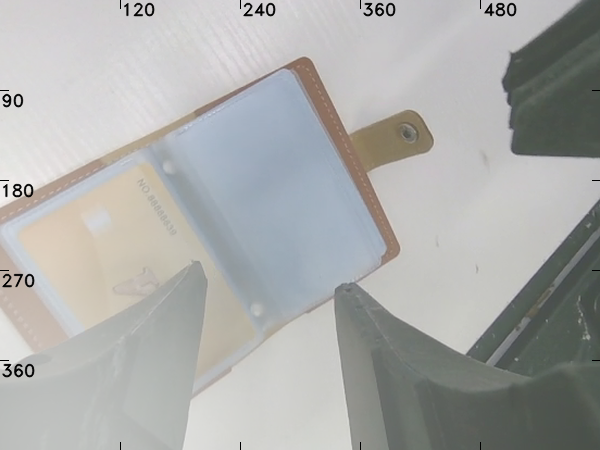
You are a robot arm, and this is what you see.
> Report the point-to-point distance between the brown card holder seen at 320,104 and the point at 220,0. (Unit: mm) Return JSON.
{"estimate_mm": 64}
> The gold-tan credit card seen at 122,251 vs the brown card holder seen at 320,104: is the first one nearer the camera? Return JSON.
{"estimate": true}
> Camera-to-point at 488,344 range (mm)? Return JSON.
{"estimate_mm": 266}
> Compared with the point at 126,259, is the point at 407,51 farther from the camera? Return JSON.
{"estimate": true}
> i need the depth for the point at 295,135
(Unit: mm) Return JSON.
{"estimate_mm": 185}
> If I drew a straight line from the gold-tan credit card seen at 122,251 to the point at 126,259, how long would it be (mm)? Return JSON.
{"estimate_mm": 3}
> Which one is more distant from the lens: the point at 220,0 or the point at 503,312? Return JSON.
{"estimate": "point at 503,312"}
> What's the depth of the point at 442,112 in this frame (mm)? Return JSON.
{"estimate_mm": 246}
